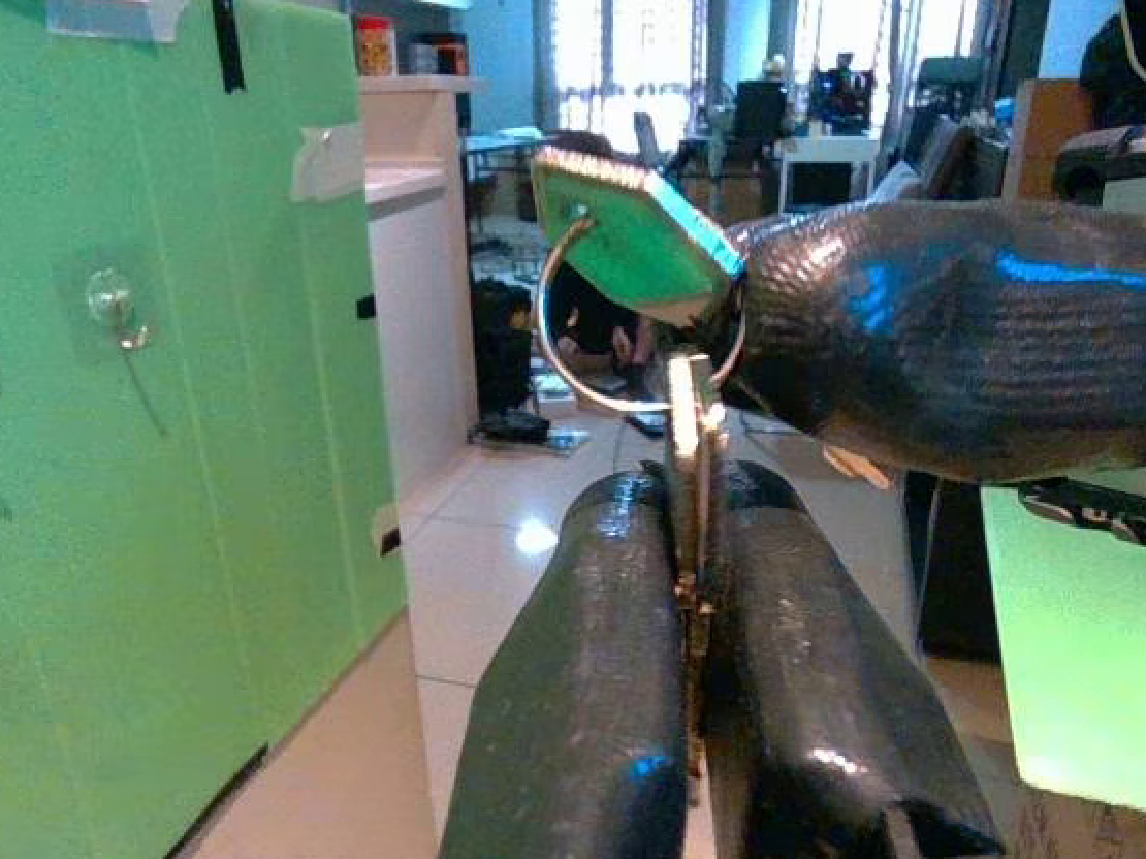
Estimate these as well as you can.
Edge to edge, the green-headed key spans 0.5 inches.
Measured from the camera, the green board @ 180,585 is 16.5 inches away.
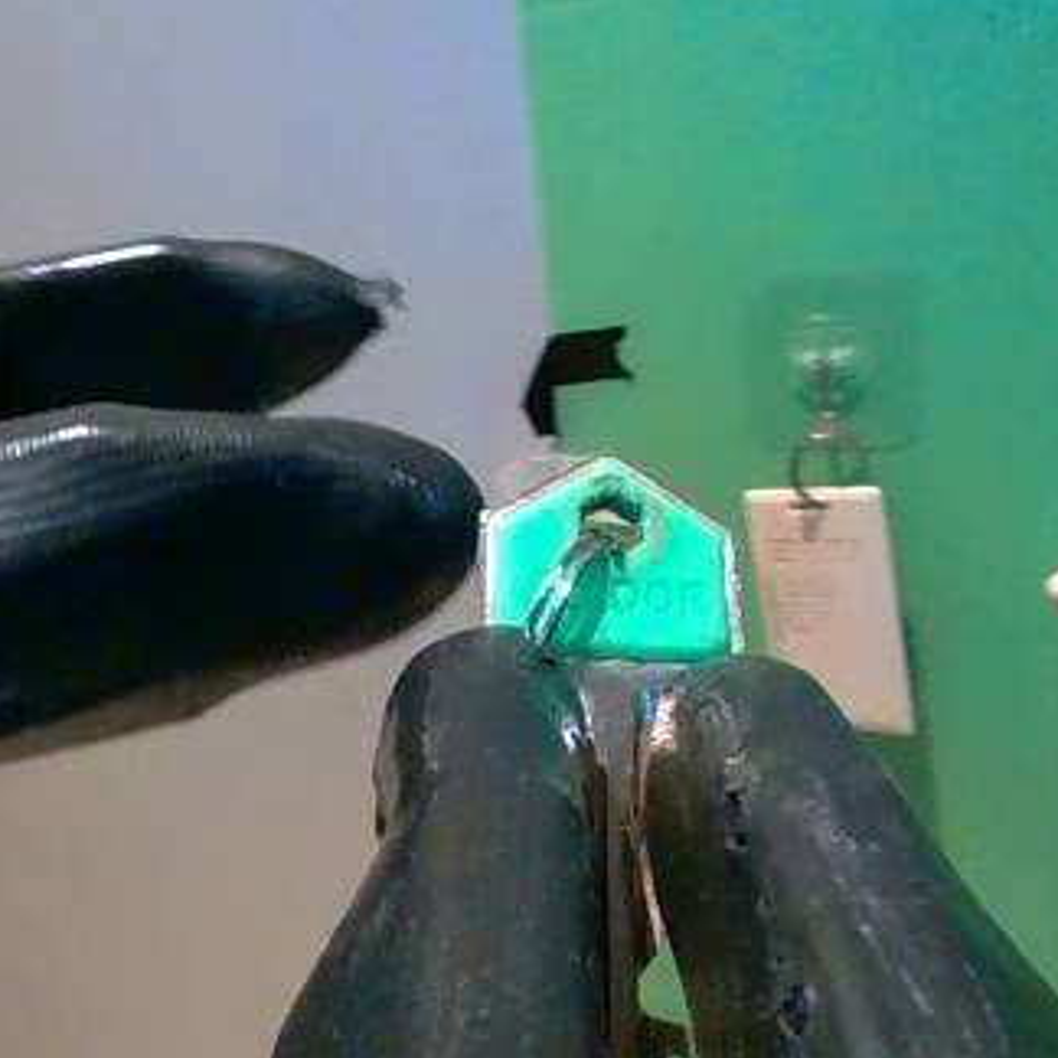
Edge to edge, the green tag @ 599,553 spans 0.8 inches.
Measured from the camera, the green tag @ 599,553 is 4.5 inches away.
